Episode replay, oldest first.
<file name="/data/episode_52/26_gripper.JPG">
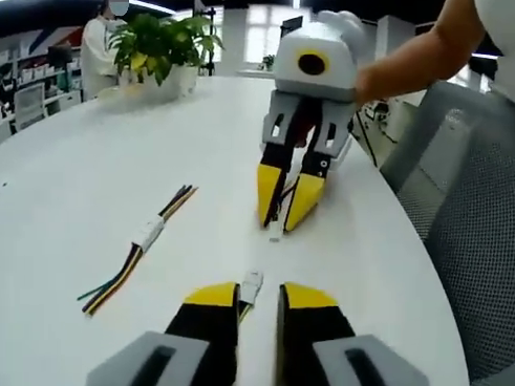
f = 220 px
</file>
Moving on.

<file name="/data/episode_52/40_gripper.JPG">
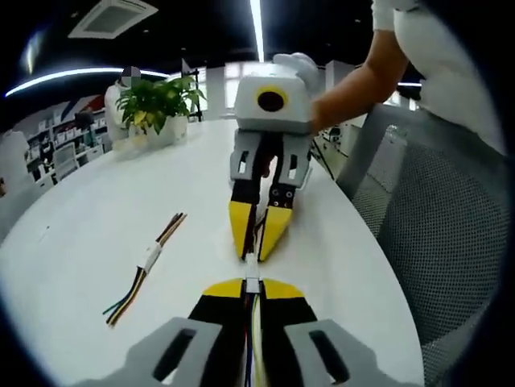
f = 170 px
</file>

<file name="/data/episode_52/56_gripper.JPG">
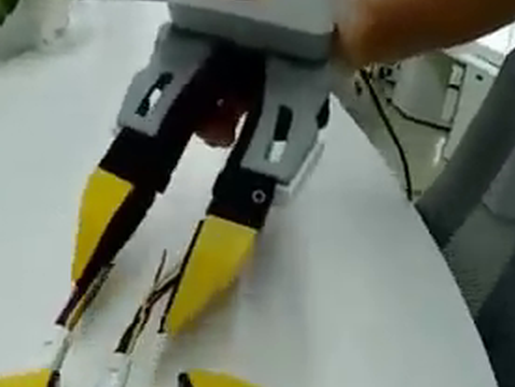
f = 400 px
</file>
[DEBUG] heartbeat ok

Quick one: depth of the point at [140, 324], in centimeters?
Roughly 17.2cm from the viewpoint.
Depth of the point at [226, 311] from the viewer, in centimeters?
Approximately 19.2cm.
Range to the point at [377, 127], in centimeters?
It's roughly 291.2cm from the lens.
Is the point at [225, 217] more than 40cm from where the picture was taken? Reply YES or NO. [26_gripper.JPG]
NO
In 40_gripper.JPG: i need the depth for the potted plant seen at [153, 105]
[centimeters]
Its depth is about 48.6cm.
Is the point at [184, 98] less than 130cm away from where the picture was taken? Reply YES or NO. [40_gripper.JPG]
YES
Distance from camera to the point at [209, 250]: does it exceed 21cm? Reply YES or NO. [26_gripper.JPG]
NO
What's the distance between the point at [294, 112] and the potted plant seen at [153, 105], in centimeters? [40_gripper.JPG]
They're about 62.1cm apart.
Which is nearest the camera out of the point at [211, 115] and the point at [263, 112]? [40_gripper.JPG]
Looks like the point at [263, 112].
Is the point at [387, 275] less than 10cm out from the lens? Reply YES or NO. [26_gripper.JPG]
NO
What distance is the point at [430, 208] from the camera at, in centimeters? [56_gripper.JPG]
I'd say 33.0cm.
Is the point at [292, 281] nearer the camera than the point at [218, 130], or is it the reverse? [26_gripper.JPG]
Pretty sure it's the point at [292, 281].
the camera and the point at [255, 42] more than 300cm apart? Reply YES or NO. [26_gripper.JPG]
YES
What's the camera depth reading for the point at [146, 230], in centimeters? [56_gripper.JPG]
I'd say 23.0cm.
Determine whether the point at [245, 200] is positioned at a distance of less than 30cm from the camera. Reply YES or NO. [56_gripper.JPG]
YES
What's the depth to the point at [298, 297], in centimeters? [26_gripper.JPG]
Approximately 9.3cm.
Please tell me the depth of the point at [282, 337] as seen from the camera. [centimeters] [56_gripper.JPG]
It's roughly 18.6cm from the lens.
